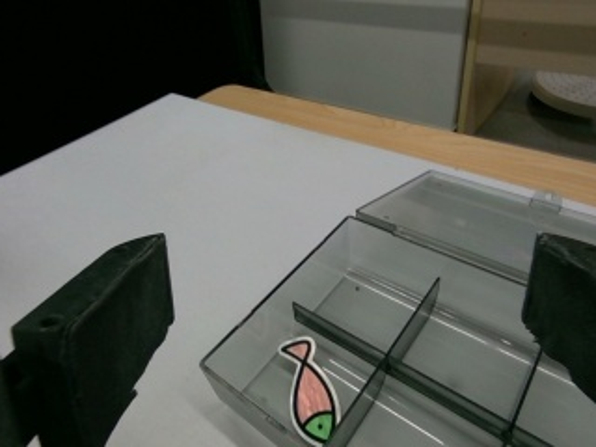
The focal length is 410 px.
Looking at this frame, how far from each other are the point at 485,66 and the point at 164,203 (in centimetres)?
138.6

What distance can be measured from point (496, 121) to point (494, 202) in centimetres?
150.3

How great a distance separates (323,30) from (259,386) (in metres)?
1.488

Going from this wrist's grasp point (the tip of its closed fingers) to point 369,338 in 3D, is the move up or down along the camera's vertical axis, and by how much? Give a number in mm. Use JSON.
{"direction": "down", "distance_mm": 59}

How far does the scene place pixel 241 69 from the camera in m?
1.399

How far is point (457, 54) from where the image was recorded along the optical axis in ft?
4.208

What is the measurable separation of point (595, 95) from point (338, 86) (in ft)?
3.154

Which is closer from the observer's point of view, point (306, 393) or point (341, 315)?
point (306, 393)

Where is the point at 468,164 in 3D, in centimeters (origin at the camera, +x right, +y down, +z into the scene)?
(16.5, -5.7, 38.6)

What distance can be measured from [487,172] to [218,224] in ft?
0.816

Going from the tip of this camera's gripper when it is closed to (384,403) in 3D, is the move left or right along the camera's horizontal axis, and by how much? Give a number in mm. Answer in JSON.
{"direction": "right", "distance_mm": 30}

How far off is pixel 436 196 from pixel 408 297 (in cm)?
10.2

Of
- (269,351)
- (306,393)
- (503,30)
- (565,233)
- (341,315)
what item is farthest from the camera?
(503,30)

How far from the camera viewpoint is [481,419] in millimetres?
172

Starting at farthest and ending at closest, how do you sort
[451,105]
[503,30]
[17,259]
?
[451,105]
[503,30]
[17,259]

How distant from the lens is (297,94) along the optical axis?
5.526ft

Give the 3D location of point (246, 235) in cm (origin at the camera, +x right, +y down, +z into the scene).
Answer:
(-3.9, 0.9, 31.5)

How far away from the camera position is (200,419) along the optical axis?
0.207 meters

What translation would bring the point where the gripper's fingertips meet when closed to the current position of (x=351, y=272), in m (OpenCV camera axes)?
(0.022, 0.026, 0.155)

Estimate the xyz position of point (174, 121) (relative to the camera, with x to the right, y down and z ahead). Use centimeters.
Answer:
(-15.0, -12.3, 49.5)

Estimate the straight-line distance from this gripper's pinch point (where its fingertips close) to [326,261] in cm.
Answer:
12.9

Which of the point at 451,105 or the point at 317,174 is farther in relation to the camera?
the point at 451,105

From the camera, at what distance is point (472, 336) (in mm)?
221

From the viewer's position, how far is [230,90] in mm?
606

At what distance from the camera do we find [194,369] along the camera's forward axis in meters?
0.230

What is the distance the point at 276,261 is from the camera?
0.945 feet

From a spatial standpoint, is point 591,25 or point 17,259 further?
point 591,25
